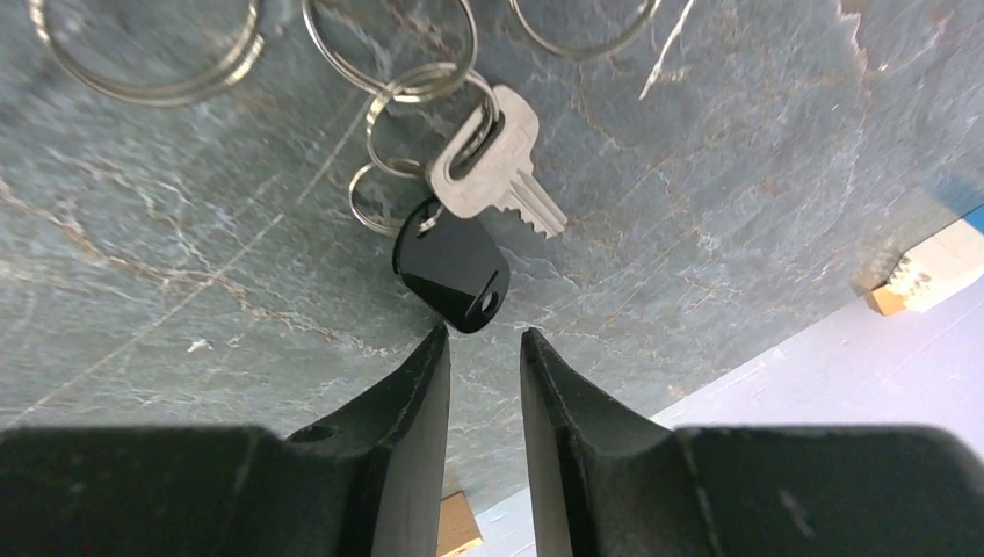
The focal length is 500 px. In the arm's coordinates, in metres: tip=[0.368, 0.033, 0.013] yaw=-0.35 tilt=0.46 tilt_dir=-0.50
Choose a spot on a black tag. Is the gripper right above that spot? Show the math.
Black tag: at (449, 261)
Going straight down, the gripper lands at: (475, 320)
Offset right in the image ≈ -0.009 m
Offset up in the image ≈ 0.042 m
Image right, in the arm's axes = (cos(yaw), sin(yaw)) = (cos(-0.35), sin(-0.35)) = (0.939, -0.343)
Image up, in the arm's axes = (-sin(yaw), cos(yaw)) = (0.343, 0.939)
Move = offset right × image right + offset up × image up = -0.009 × (0.939, -0.343) + 0.042 × (0.343, 0.939) = (0.006, 0.043) m
New position = tip + move = (0.368, 0.033) + (0.006, 0.043) = (0.374, 0.076) m
Distance to move = √(0.006² + 0.043²) = 0.043 m
Lined up (within 0.02 m)? 0.043 ≥ 0.02, so no
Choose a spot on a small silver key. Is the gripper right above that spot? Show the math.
Small silver key: at (500, 186)
Going straight down, the gripper lands at: (475, 320)
Offset right in the image ≈ 0.004 m
Offset up in the image ≈ 0.059 m
Image right, in the arm's axes = (cos(yaw), sin(yaw)) = (cos(-0.35), sin(-0.35)) = (0.939, -0.343)
Image up, in the arm's axes = (-sin(yaw), cos(yaw)) = (0.343, 0.939)
Move = offset right × image right + offset up × image up = 0.004 × (0.939, -0.343) + 0.059 × (0.343, 0.939) = (0.024, 0.054) m
New position = tip + move = (0.368, 0.033) + (0.024, 0.054) = (0.392, 0.087) m
Distance to move = √(0.024² + 0.054²) = 0.059 m
Lined up (within 0.02 m)? 0.059 ≥ 0.02, so no
